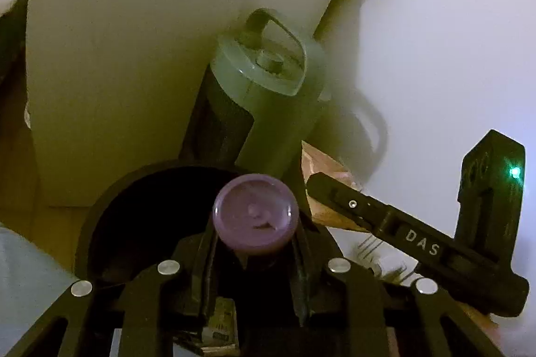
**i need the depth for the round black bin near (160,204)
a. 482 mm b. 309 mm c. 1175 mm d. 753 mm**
b.

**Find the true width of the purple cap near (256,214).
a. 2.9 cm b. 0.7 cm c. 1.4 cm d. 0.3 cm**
a.

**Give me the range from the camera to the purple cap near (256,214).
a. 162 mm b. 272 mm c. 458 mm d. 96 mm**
d.

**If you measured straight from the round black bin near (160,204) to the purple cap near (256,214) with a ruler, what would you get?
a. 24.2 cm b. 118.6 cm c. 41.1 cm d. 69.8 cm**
a.

